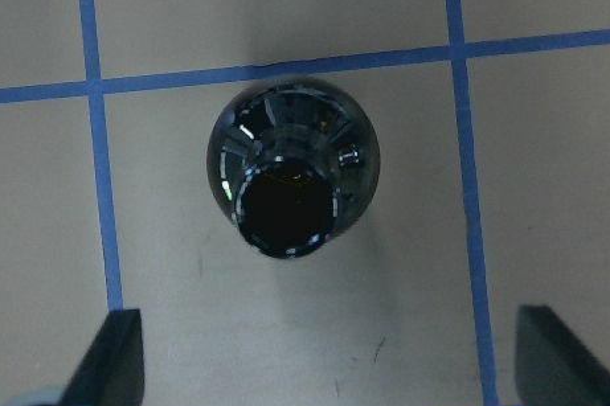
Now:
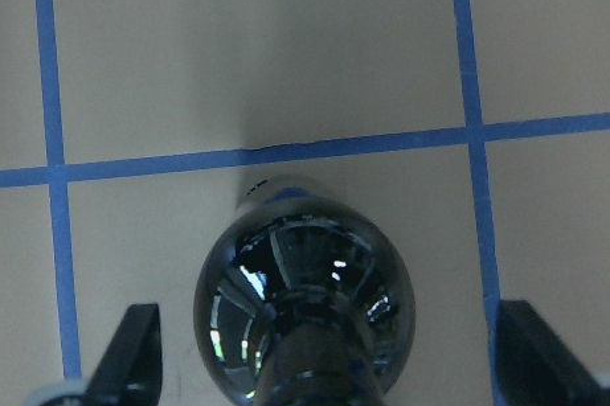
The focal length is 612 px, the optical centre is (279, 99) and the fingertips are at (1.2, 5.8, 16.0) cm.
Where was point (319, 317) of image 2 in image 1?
[299, 148]
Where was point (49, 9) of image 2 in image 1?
out of view
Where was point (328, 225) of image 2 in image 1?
[316, 94]
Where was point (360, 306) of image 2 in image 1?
[335, 150]
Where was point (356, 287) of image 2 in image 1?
[333, 137]
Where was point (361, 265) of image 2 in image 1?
[339, 123]
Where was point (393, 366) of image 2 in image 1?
[360, 202]
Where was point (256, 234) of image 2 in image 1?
[252, 100]
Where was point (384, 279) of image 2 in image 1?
[356, 140]
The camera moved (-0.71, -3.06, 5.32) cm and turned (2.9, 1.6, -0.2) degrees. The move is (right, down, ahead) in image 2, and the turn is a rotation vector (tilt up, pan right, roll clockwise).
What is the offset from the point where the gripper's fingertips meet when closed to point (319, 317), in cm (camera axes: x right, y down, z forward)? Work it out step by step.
Match in image 1: (299, 148)
Lens distortion: small
Without the rotation = (299, 148) rotated by (-2.9, -1.6, 0.2) degrees = (282, 179)
Shift in y = 179 − 317 = -138 px
Pixels from centre = 179 − 99 = 80 px
Depth = (focal length × move down − pixels from centre × move ahead) ÷ shift = (612 × (-3.06) − 80 × 5.32) ÷ (-138) = (-1872.72 − 425.6) ÷ (-138) = -2298.32 ÷ (-138) = 16.7 cm
Right of the camera = (x − centre x) × depth ÷ focal length = (319 − 279) × 16.7 ÷ 612 = 1.1 cm
Down from the camera = (y − centre y) × depth ÷ focal length = (317 − 99) × 16.7 ÷ 612 = 5.9 cm
From the fingertips = (right, down, depth) − fingertips = (1.1, 5.9, 16.7) − (1.2, 5.8, 16.0) = (-0.1, 0.1, 0.7) cm
Between the fingers? maybe
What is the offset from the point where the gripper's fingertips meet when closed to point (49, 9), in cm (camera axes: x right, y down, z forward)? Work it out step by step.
Match in image 1: out of view, so can't triangulate
Estimated depth ≈ 35.2 cm
Right of the camera = (x − centre x) × depth ÷ focal length = (49 − 279) × 35.2 ÷ 612 = -13.2 cm
Down from the camera = (y − centre y) × depth ÷ focal length = (9 − 99) × 35.2 ÷ 612 = -5.2 cm
From the fingertips = (right, down, depth) − fingertips = (-13.2, -5.2, 35.2) − (1.2, 5.8, 16.0) = (-14.4, -11.0, 19.2) cm
Between the fingers? no
